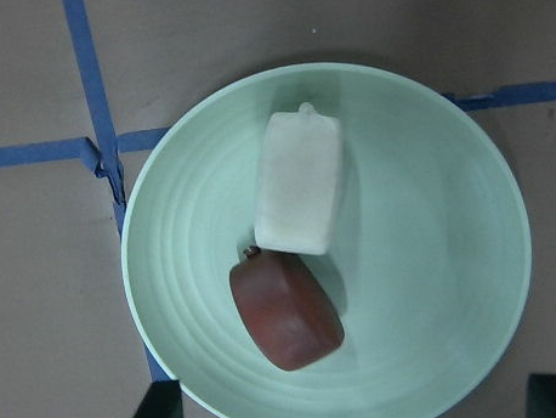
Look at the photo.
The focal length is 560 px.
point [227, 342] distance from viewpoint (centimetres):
31
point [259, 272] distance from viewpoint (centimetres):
27
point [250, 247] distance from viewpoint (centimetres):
28
